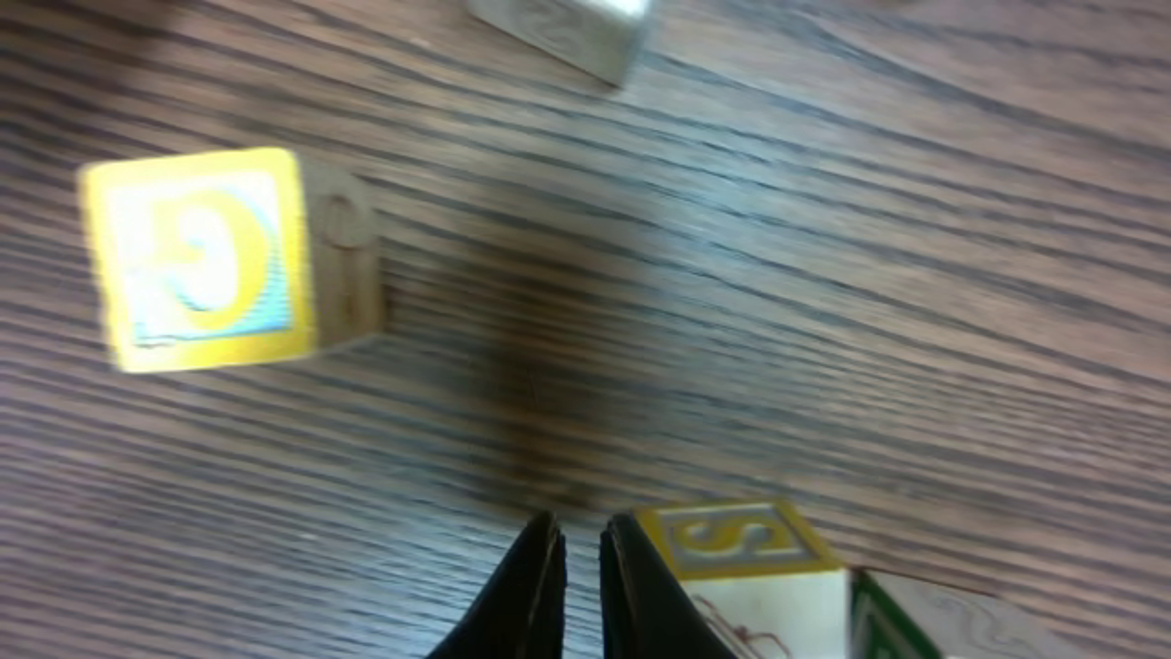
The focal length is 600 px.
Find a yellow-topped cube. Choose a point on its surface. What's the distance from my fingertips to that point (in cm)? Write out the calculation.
Where the fingertips would meet: at (579, 545), depth ≈ 9.5 cm
Yellow-topped cube: at (233, 238), depth ≈ 8.2 cm
Ahead = object depth - fingertip depth = 8.2 - 9.5 = -1.3 cm
Right of the fingertips ≈ -4.8 cm
Down from the fingertips ≈ -4.7 cm
Distance = sqrt(ahead^2 + right^2 + down^2) = sqrt((-1.3)^2 + (-4.8)^2 + (-4.7)^2) = 6.8 cm
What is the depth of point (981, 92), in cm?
11.0
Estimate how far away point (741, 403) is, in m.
0.12
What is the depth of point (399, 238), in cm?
11.2
